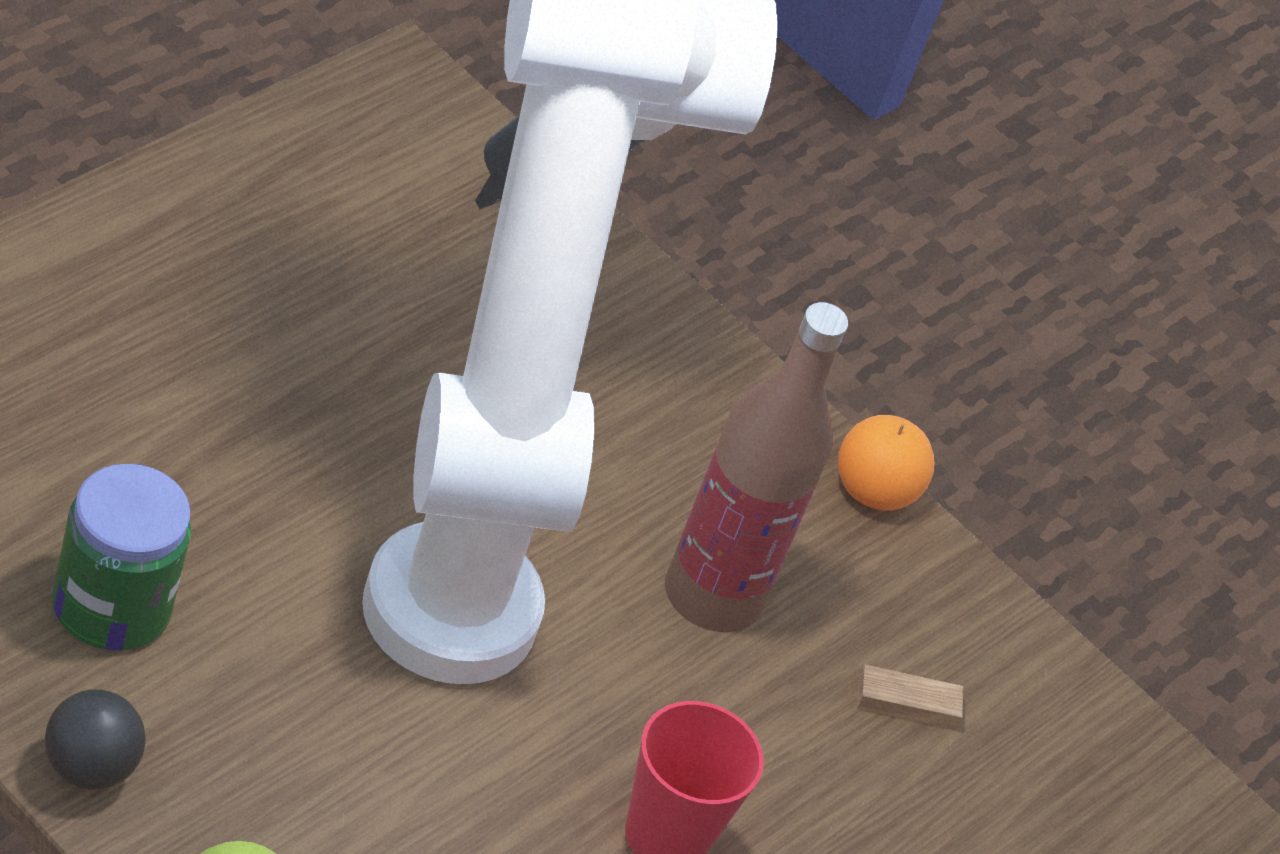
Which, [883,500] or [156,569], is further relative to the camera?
[883,500]

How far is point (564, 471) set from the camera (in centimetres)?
247.3

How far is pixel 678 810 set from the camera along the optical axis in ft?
8.122

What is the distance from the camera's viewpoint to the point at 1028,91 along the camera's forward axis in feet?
15.215

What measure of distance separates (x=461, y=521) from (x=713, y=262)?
1.811 metres

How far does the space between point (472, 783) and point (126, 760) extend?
0.828ft

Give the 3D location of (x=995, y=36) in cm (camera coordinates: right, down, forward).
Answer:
(45.3, -49.7, 469.3)

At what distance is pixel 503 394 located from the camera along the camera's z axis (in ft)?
8.046

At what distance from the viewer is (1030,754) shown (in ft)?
8.828

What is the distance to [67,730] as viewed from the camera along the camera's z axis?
242.9 cm

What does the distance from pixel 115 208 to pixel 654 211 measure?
1563 mm

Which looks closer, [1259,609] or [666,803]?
[666,803]

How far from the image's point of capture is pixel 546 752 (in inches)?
101.77

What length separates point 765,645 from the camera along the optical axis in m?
2.698

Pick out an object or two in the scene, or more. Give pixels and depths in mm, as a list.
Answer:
- ball (95, 739): 2426 mm
- bottle (758, 485): 2576 mm

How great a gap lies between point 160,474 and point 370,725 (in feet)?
0.751

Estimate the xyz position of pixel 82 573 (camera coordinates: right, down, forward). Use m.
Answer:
(-0.378, 0.099, 2.497)

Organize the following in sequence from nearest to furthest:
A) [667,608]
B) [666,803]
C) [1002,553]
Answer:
[666,803] < [667,608] < [1002,553]
